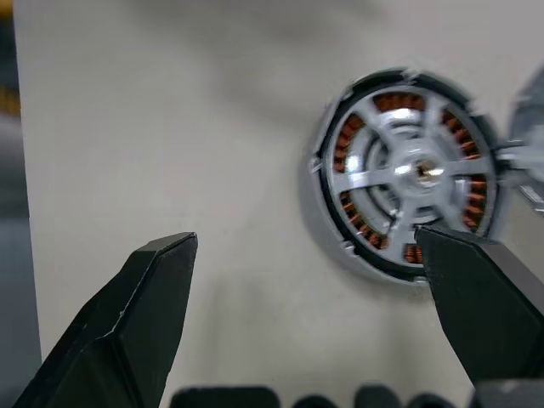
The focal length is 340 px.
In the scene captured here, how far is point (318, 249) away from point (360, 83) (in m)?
0.081

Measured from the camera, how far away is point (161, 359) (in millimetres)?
75

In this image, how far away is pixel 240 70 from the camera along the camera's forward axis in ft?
0.567

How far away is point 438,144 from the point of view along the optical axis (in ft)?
0.516

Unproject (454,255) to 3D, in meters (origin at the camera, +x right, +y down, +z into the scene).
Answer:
(0.046, 0.013, 0.083)

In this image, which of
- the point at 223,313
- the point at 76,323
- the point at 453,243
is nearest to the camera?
the point at 76,323

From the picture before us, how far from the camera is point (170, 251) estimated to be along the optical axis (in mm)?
82

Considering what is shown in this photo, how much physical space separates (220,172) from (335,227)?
0.060 metres

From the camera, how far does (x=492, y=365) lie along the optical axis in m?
0.068

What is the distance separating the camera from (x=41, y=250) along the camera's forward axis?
0.476 ft

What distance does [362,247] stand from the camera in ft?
0.482

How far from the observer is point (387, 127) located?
15.6 cm

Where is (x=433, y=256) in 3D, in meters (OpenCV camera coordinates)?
(0.046, 0.015, 0.094)

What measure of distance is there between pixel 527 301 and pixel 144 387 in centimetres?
7.5

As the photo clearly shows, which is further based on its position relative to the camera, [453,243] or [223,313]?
[223,313]

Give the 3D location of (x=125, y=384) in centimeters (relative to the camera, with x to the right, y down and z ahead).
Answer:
(-2.8, 3.5, 6.4)

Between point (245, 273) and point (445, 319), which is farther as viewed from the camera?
point (245, 273)

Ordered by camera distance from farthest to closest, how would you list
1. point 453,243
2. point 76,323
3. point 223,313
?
point 223,313, point 453,243, point 76,323

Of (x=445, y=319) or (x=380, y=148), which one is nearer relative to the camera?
(x=445, y=319)

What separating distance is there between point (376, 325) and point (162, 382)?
10.9 centimetres

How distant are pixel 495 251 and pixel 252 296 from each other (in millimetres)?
100

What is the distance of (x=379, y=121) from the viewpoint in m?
0.157

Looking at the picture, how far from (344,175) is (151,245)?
9.6 centimetres
